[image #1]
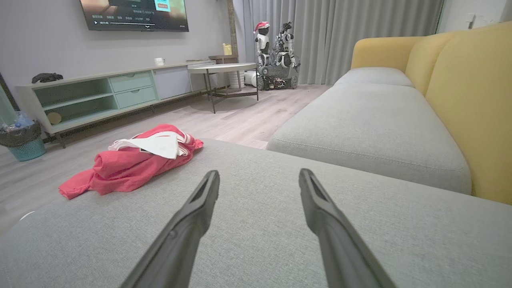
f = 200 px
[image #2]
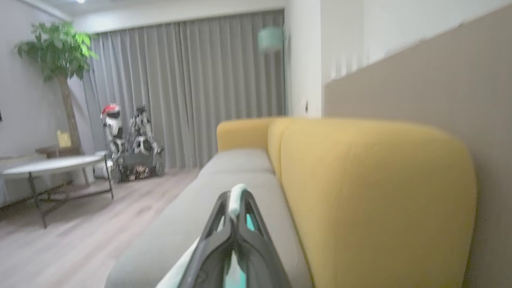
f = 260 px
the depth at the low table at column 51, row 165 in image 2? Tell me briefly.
Looks like 6.3ft.
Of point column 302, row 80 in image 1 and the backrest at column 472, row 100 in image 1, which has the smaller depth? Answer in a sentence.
The closer one is the backrest at column 472, row 100 in image 1.
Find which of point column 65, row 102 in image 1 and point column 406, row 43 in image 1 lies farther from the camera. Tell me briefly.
Probably point column 406, row 43 in image 1.
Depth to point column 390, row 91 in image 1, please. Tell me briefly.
Somewhere near 3.4ft.
